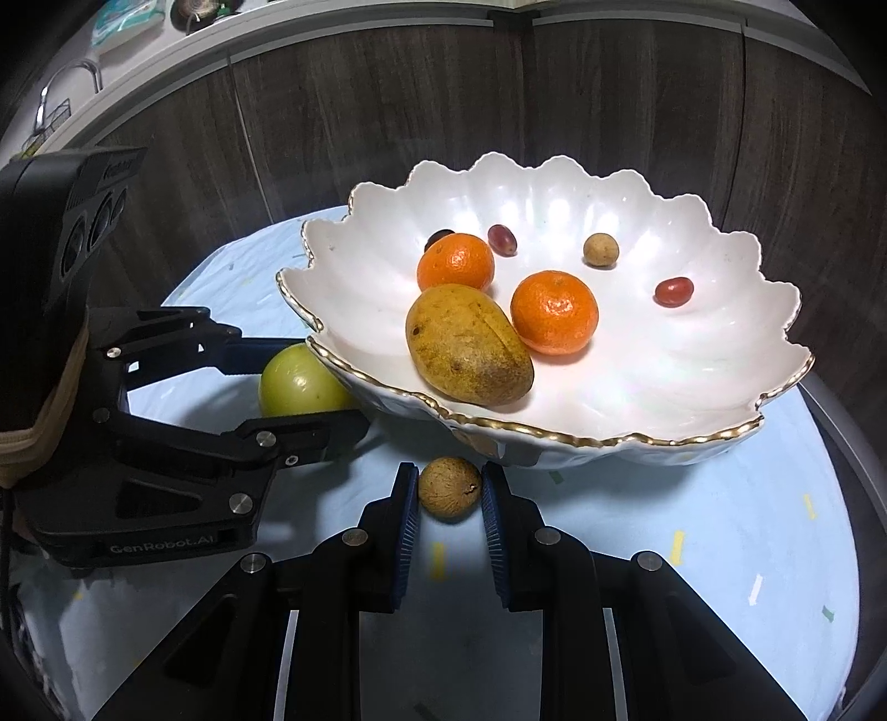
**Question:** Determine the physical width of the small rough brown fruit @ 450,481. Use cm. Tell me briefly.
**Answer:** Best guess: 2.3 cm.

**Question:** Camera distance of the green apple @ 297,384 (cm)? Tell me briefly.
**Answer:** The camera is 13.0 cm from the green apple @ 297,384.

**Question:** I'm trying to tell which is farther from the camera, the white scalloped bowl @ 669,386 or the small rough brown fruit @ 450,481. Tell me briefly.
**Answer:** The white scalloped bowl is farther.

